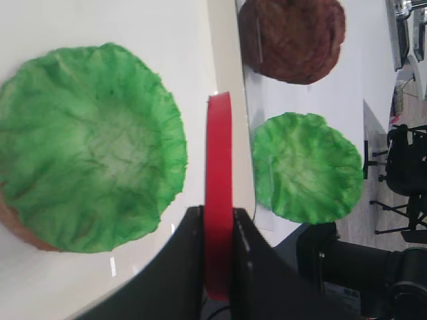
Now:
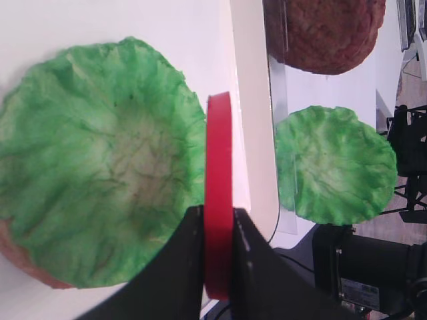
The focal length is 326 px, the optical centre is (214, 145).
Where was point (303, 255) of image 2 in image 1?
[285, 256]
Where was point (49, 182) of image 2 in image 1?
[37, 157]
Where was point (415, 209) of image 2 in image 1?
[417, 228]
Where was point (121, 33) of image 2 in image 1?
[107, 41]
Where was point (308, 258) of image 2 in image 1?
[292, 260]
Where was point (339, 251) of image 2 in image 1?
[322, 255]
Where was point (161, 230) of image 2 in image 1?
[137, 210]
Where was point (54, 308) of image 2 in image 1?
[39, 272]
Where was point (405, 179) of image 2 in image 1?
[407, 198]
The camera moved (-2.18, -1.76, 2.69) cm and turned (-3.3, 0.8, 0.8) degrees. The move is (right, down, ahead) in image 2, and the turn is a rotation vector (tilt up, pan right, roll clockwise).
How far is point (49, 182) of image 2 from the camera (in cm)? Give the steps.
In image 1: (37, 157)
Lens distortion: small
Without the rotation = (37, 157) rotated by (3.3, -0.8, -0.8) degrees = (31, 141)
Parallax in y = 141 - 182 = -41 px
Pixels from centre = 141 - 145 = -4 px
Depth = (focal length · move down - pixels from centre · move ahead) / parallax = (326 · (-1.76) - (-4) · 2.69) / (-41) = (-573.76 - (-10.76)) / (-41) = -563 / (-41) = 13.7 cm
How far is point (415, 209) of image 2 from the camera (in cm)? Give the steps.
In image 1: (417, 228)
Lens distortion: small
Without the rotation = (417, 228) rotated by (3.3, -0.8, -0.8) degrees = (409, 205)
Parallax in x = 409 - 415 = -6 px, too small to triangulate
Depth ≈ 308.8 cm
